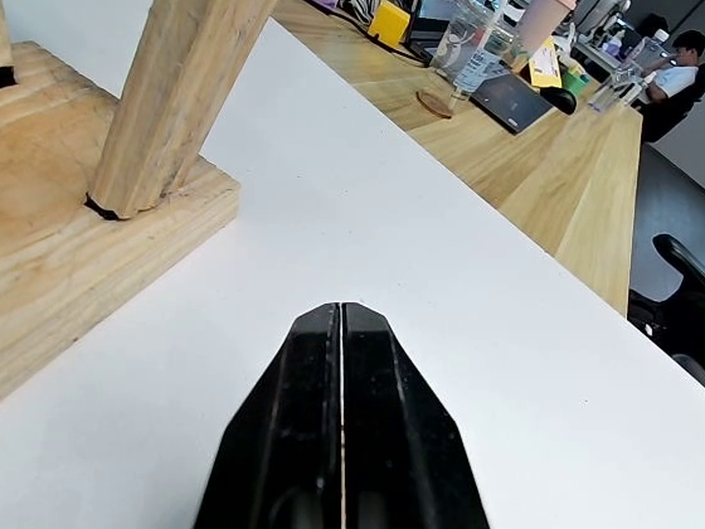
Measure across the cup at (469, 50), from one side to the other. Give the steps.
True size ≈ 8.5 cm
Edge pixels: (444, 33), (493, 66)
Size in the image = √((493 - 444)² + (66 - 33)²) = 59 px
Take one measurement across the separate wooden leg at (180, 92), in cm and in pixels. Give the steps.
True size ≈ 3.5 cm
Edge pixels: (131, 68), (217, 111)
Size in the image = √((217 - 131)² + (111 - 68)²) = 96 px
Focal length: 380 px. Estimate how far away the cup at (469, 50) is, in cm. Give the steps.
Distance = focal length × true size / size in the image = 380 × 8.5 / 59 = 54.7 cm
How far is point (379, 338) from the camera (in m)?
0.079
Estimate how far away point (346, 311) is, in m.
0.092
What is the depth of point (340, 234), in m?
0.267
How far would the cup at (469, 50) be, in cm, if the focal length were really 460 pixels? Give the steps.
Distance = focal length × true size / size in the image = 460 × 8.5 / 59 = 66.3 cm
